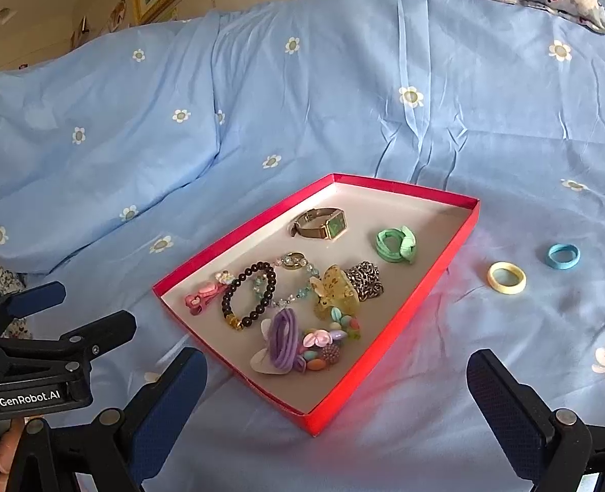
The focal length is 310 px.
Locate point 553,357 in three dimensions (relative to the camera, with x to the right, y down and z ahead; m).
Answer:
(0.161, 0.072, 0.144)

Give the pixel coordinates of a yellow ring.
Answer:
(507, 277)

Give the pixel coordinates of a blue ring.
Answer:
(561, 256)

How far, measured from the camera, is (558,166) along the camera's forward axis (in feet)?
1.157

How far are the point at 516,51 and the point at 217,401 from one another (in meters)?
0.675

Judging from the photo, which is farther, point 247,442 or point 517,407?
point 247,442

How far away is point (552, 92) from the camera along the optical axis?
14.41 inches

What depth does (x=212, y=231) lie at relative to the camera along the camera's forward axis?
1.535 ft

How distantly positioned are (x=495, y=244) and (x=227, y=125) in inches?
29.57

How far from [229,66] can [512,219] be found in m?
0.817

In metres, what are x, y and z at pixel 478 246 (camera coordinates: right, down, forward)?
(0.176, -0.001, 0.279)

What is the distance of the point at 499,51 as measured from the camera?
411 mm

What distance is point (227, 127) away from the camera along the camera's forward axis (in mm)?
811

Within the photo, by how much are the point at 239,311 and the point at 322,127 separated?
0.472 m

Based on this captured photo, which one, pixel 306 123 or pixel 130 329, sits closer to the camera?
pixel 130 329

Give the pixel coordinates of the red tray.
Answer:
[402,289]

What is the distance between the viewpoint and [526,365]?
5.81 inches

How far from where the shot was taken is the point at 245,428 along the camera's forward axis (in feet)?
0.548

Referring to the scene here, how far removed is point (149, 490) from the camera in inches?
5.21

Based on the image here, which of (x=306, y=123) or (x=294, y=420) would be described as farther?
(x=306, y=123)
